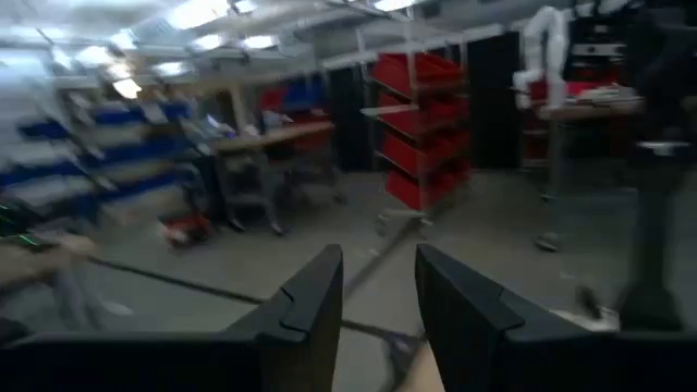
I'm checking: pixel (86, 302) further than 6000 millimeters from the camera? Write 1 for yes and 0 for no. 0
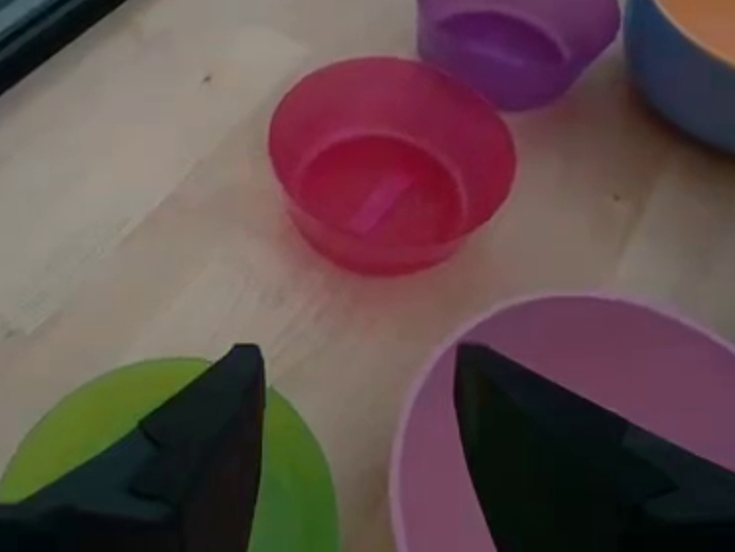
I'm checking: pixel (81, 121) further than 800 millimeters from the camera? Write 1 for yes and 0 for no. 0
